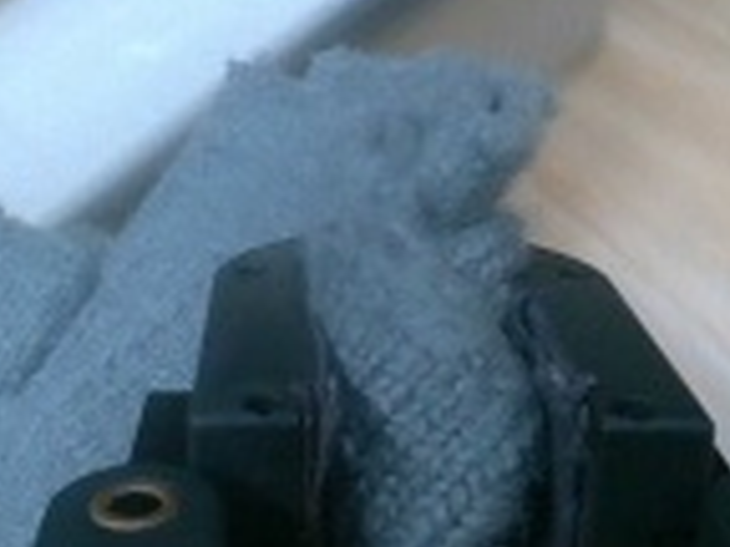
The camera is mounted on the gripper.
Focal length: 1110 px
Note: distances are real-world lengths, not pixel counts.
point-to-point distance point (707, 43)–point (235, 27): 5.7 inches.
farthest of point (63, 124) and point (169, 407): Point (63, 124).
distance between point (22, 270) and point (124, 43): 8.5 inches.
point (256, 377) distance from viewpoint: 3.1 inches.
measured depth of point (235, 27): 14.0 inches.
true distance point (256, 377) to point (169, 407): 0.5 inches.
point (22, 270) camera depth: 6.4 inches.
